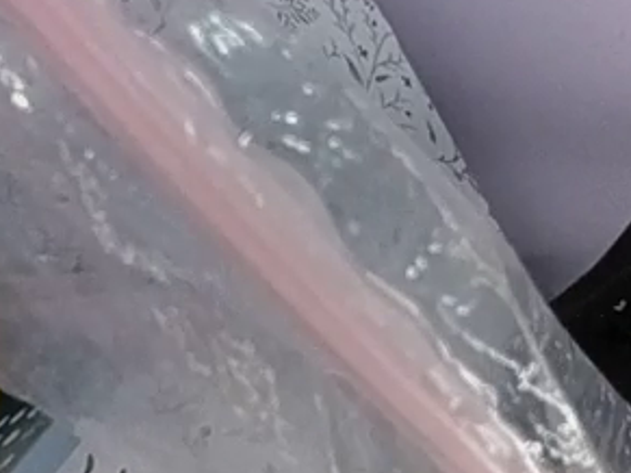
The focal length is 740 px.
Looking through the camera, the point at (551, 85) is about 69 centimetres away.
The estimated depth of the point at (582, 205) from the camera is 71 centimetres.
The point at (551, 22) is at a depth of 67 centimetres.
